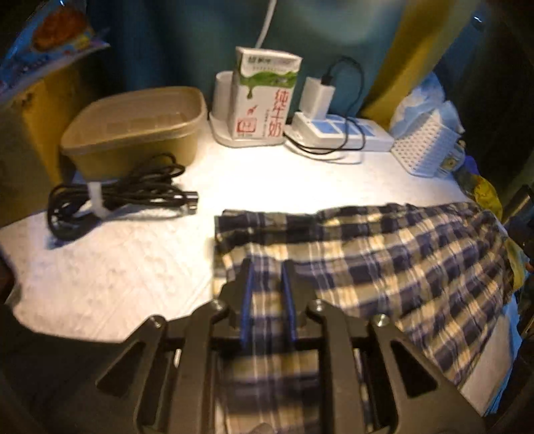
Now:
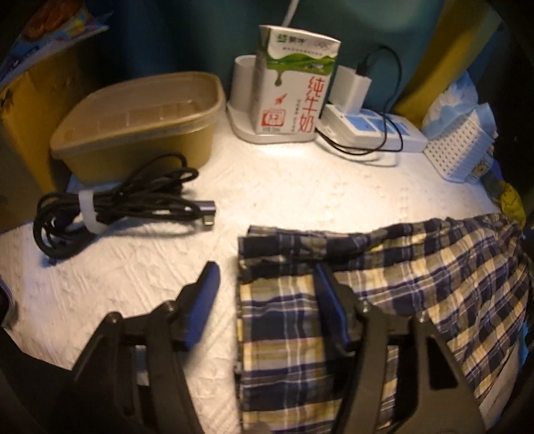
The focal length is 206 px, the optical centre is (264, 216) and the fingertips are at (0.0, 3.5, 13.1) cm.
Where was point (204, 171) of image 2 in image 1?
[189, 169]
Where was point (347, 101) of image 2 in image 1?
[313, 109]
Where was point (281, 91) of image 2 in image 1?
[252, 103]
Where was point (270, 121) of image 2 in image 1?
[244, 128]
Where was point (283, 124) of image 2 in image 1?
[254, 130]
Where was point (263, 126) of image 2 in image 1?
[238, 132]
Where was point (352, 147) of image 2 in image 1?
[316, 147]
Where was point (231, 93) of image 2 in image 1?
[212, 105]
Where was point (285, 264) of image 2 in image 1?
[254, 235]
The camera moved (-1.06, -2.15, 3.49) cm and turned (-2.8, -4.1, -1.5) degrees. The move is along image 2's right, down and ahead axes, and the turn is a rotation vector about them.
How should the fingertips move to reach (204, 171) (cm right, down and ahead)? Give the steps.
Same point in image 1: (189, 169)
Lens distortion: too large to triangulate
Depth by eye ≈ 16.9 cm
Right of the camera ≈ -5.3 cm
Down from the camera ≈ -3.8 cm
From the fingertips = (right, down, depth) − fingertips = (-5.3, -3.8, 16.9) − (0.0, 3.5, 13.1) = (-5.3, -7.3, 3.8) cm
Between the fingers? no
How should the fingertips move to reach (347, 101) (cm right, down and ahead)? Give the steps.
Same point in image 1: (313, 109)
Lens distortion: too large to triangulate
Depth by eye ≈ 21.2 cm
Right of the camera ≈ 10.3 cm
Down from the camera ≈ -14.2 cm
From the fingertips = (right, down, depth) − fingertips = (10.3, -14.2, 21.2) − (0.0, 3.5, 13.1) = (10.3, -17.7, 8.1) cm
Between the fingers? no
